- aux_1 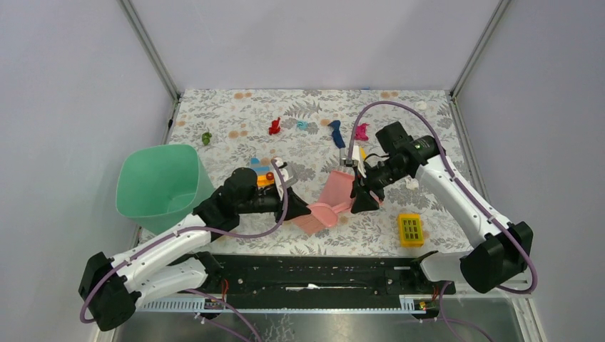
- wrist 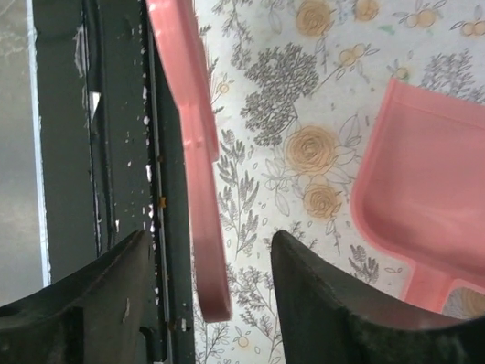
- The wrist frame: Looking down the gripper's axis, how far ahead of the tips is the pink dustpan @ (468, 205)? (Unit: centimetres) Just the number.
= 9.4
